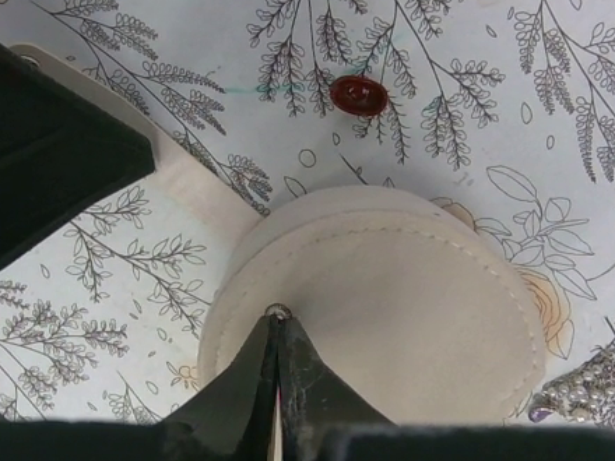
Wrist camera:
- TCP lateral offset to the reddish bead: 2.5 cm to the right
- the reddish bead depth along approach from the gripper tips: 7.4 cm
